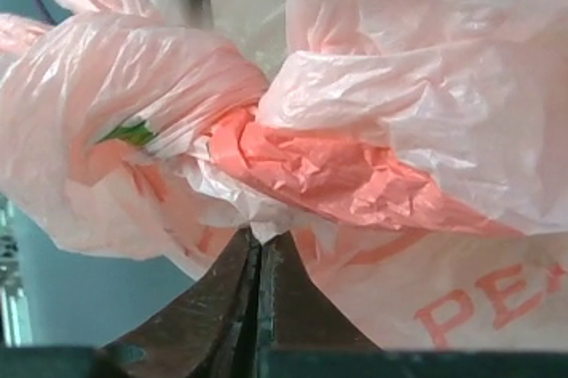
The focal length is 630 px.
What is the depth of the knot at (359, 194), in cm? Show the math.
Actual span ~ 1.3 cm
Opposite edges: (350, 224), (374, 145)
Span in the image = sqrt((374 - 350)**2 + (224 - 145)**2) = 83 px
Depth = focal length * actual span / span in the image = 630 * 1.3 / 83 = 9.9 cm
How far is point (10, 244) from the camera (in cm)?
77.0
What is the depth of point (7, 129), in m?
0.113
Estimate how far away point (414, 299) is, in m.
0.158
